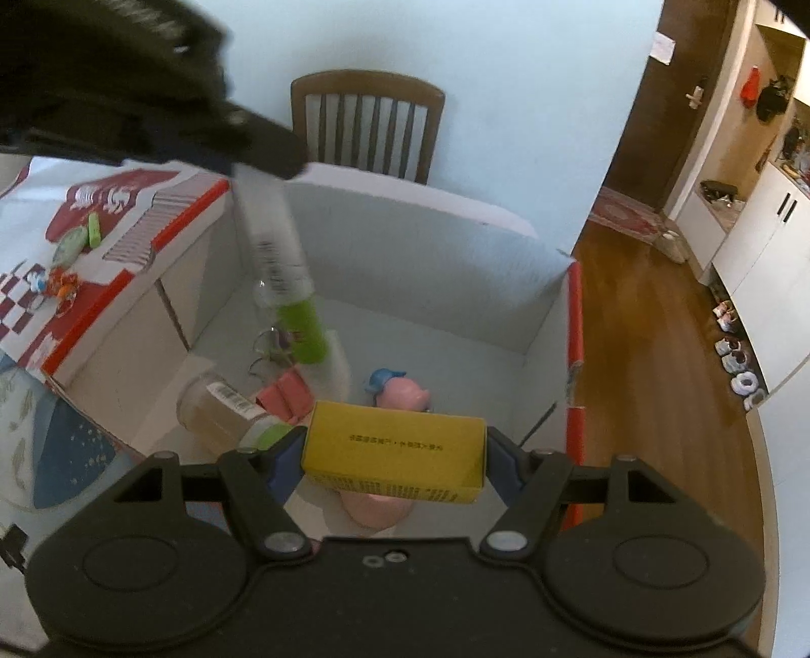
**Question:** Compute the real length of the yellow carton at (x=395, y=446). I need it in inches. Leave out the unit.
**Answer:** 2.3

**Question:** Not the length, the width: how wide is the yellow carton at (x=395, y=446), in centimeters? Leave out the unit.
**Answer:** 3.0

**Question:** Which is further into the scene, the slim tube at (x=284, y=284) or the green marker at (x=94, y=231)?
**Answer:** green marker

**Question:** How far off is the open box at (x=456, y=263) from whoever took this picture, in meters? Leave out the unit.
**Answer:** 0.275

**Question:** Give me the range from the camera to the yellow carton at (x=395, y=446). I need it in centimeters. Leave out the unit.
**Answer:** 11.9

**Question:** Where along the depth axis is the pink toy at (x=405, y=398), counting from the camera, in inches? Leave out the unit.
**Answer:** 9.5

